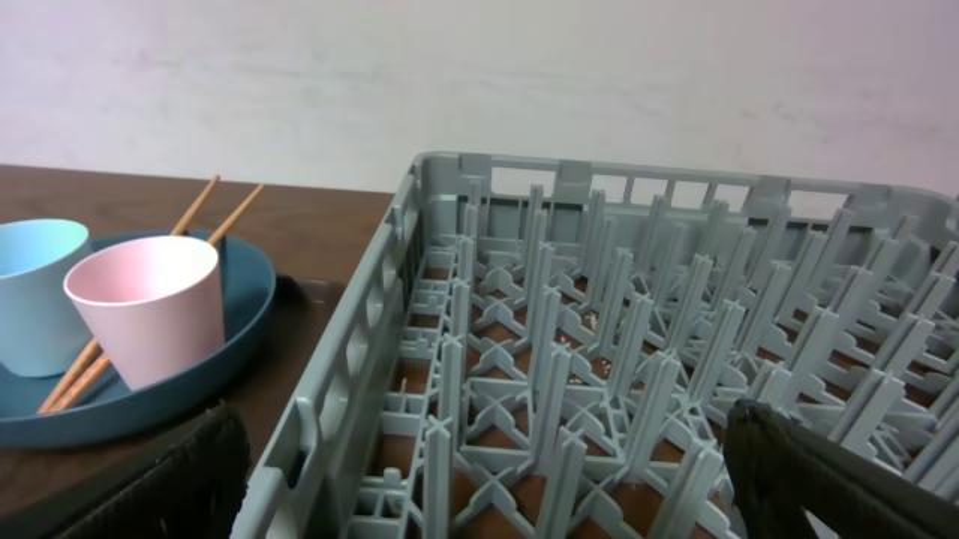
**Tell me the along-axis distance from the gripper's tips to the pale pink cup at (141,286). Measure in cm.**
20

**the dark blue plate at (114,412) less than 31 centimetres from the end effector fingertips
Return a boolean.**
true

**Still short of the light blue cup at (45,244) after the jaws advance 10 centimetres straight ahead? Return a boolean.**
true

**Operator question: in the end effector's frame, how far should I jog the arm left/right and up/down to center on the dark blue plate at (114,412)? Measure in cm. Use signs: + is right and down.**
[-19, 10]

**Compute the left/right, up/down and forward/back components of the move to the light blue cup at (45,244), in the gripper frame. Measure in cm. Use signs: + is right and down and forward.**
[-28, 5, 22]

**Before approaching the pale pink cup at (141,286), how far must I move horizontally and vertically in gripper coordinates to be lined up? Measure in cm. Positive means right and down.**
[-21, 7]

